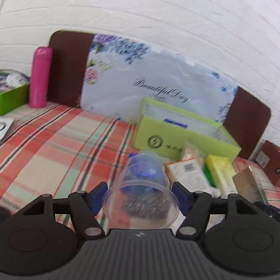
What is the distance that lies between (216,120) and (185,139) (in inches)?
8.54

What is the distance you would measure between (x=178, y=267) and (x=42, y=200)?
0.273 ft

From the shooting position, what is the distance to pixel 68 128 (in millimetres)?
375

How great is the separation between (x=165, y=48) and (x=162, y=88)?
5.14 inches

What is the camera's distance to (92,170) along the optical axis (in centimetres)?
28.6

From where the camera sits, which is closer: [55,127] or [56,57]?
[55,127]

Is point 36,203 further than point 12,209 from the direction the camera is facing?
No

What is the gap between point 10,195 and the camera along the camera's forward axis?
174 millimetres

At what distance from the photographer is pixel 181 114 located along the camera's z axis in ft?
1.609

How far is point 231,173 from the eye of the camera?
323 mm

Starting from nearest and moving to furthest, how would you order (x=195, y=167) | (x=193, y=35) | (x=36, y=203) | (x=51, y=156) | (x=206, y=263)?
(x=206, y=263) → (x=36, y=203) → (x=51, y=156) → (x=195, y=167) → (x=193, y=35)

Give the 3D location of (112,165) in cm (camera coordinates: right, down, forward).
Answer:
(-5.6, 5.0, 31.4)

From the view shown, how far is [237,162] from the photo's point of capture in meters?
0.491

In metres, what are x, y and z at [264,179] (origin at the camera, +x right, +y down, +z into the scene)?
(0.460, 0.140, 0.448)

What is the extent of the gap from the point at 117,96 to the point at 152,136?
0.655 feet

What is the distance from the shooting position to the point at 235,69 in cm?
43.5

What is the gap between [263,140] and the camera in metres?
0.546

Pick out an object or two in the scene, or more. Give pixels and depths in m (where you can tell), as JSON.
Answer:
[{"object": "clear plastic cup", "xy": [142, 172]}, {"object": "pink bottle", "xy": [40, 77], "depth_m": 0.392}]
